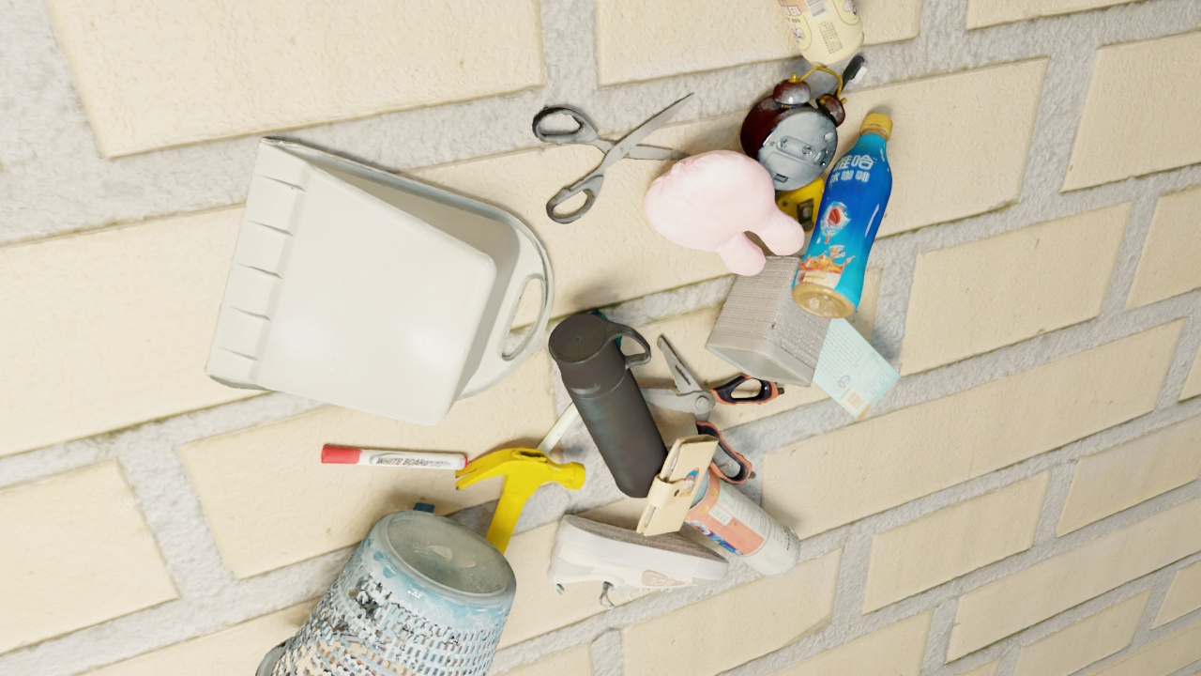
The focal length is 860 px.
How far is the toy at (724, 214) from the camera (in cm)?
82.5
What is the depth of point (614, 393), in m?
0.831
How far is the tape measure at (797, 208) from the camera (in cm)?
89.4
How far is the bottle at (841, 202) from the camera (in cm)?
84.8
